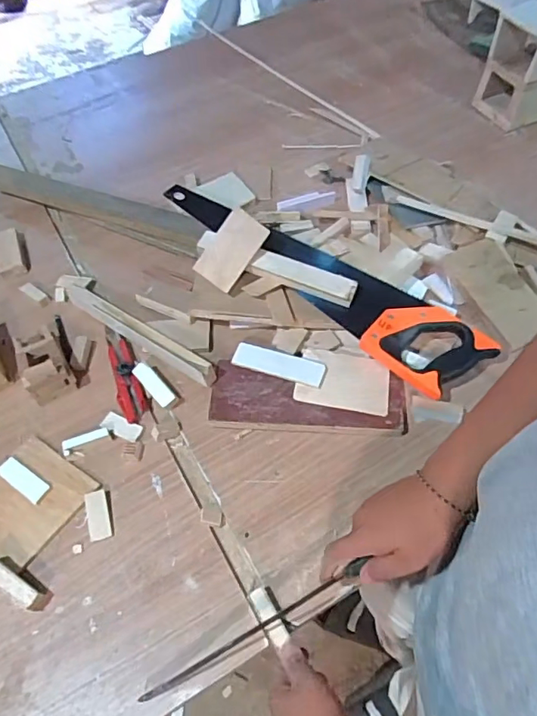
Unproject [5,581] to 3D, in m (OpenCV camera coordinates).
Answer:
(-0.271, 0.230, 0.532)

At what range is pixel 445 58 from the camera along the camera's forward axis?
1.150 meters

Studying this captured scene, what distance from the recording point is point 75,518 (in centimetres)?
59.9

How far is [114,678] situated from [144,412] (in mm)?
292

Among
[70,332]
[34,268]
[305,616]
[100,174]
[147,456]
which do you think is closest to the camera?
[305,616]

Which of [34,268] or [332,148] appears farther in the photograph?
[332,148]

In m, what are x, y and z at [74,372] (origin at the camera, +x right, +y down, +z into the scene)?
(-0.266, 0.020, 0.708)

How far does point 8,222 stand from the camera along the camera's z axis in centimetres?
92.2

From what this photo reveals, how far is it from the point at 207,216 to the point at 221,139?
330 millimetres

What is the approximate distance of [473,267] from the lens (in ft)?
2.450

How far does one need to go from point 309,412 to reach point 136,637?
308 millimetres

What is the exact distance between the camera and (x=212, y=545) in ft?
1.891

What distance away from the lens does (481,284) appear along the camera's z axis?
28.86 inches

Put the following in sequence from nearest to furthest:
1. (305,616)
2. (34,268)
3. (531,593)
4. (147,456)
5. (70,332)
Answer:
(531,593) → (305,616) → (147,456) → (70,332) → (34,268)

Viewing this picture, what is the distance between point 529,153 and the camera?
37.21 inches

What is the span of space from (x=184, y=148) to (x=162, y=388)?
1.852 feet

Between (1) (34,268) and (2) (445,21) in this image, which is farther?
(2) (445,21)

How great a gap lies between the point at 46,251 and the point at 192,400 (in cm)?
40.4

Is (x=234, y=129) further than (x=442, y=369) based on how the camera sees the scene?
Yes

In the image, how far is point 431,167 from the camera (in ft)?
3.010

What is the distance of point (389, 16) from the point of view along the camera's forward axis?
1271 mm

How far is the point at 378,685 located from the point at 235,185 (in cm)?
107.5

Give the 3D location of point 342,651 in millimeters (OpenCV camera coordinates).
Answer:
(168, 669, 1178)
